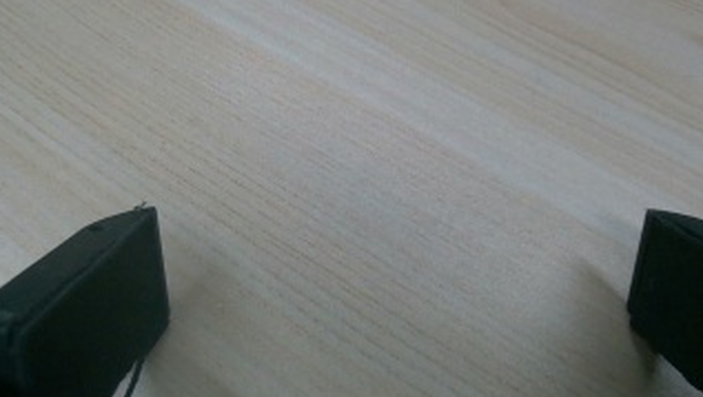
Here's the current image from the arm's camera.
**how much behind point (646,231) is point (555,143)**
Point (555,143) is farther by 1.4 inches.

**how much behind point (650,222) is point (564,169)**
Point (564,169) is farther by 1.3 inches.

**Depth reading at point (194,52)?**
Roughly 5.1 inches from the viewpoint.

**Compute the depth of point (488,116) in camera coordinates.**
Roughly 4.8 inches from the viewpoint.

